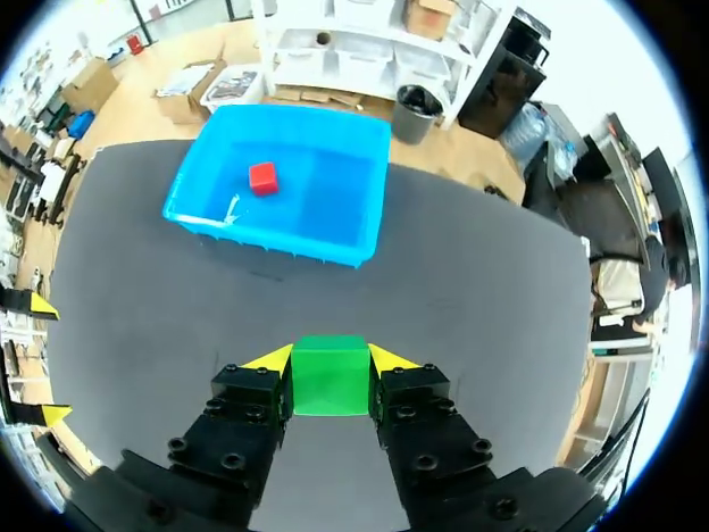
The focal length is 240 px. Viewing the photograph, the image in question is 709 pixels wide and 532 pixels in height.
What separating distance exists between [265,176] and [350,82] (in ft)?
4.02

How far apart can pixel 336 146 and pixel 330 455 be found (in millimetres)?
392

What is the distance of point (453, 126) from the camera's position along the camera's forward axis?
4.127ft

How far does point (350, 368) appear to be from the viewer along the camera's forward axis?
96 mm

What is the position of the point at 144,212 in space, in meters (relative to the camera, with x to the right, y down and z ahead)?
(-0.312, -0.080, 0.251)

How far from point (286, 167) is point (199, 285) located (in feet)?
0.61

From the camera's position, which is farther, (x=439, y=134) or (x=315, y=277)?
(x=439, y=134)

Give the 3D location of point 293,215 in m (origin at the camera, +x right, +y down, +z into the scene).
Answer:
(-0.072, -0.060, 0.275)

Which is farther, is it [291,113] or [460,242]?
[460,242]

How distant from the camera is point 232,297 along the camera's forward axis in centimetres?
24.9

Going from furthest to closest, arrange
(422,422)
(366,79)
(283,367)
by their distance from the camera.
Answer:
(366,79), (283,367), (422,422)

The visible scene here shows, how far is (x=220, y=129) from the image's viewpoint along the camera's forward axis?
244mm

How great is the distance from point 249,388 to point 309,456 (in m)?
0.24

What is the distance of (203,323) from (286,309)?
105mm

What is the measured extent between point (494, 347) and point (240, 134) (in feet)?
1.49

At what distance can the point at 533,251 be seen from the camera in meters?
0.31

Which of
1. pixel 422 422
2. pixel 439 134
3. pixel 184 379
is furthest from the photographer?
pixel 439 134

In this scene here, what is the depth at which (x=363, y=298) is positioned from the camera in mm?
267

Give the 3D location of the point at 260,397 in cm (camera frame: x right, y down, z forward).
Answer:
(-3.1, 4.5, 6.8)

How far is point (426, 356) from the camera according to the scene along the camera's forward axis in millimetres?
261

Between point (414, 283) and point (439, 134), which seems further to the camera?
point (439, 134)

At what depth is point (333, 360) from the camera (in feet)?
0.31

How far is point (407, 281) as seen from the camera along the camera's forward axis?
27.7cm
